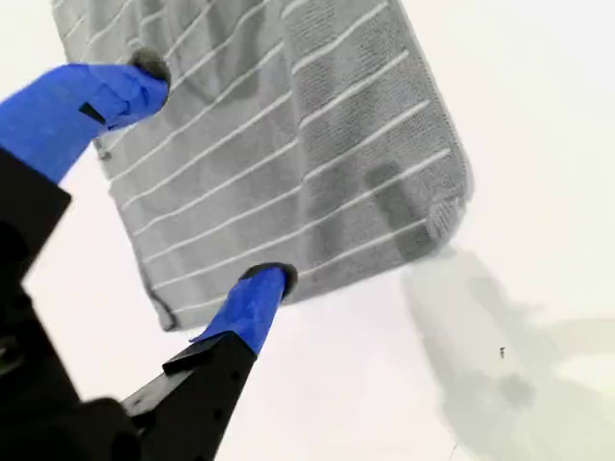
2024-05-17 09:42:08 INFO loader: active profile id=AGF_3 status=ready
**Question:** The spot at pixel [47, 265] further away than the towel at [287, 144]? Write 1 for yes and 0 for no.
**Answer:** 1

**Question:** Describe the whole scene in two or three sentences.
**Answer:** A grey cloth with thin white stripes lies spread out on a plain white surface. A black gripper with blue, dark-tipped fingers reaches in from the left, and soft shadows fall across the cloth and the surface.

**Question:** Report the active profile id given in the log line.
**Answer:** AGF_3

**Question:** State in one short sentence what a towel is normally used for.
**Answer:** It is normally used for drying or wiping things.

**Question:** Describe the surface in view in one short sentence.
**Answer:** It is a plain, pale white surface with a few small dark marks.

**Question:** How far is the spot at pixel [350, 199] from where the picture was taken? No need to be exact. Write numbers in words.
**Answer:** Twenty-three centimetres

